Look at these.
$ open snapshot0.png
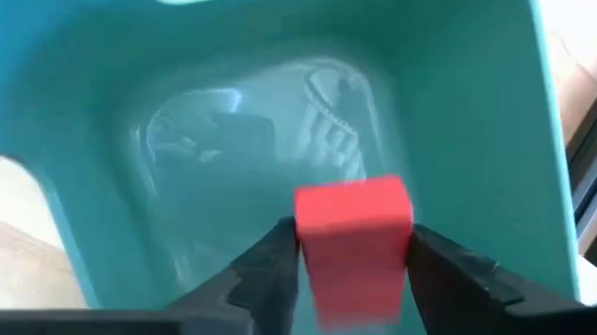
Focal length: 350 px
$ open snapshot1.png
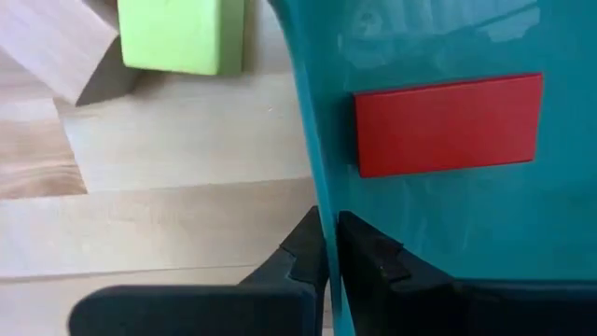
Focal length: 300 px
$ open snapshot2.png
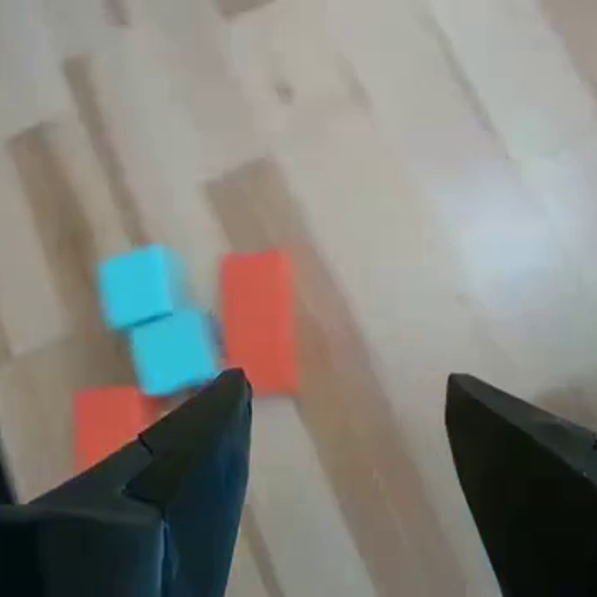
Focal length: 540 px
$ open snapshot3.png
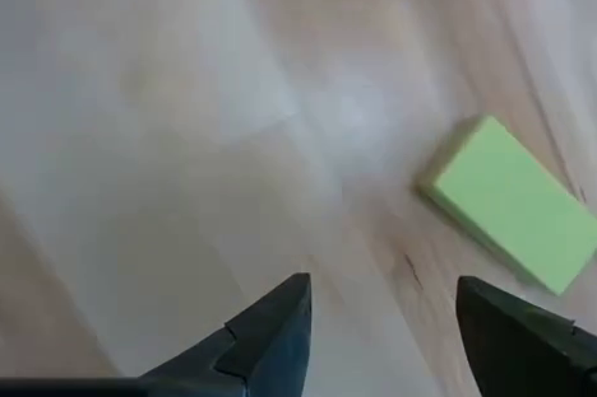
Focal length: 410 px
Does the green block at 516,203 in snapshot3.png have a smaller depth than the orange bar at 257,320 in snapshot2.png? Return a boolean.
true
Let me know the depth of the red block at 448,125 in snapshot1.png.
about 0.100 m
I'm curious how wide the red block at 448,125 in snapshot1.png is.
about 0.030 m
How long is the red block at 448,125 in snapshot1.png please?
about 0.059 m
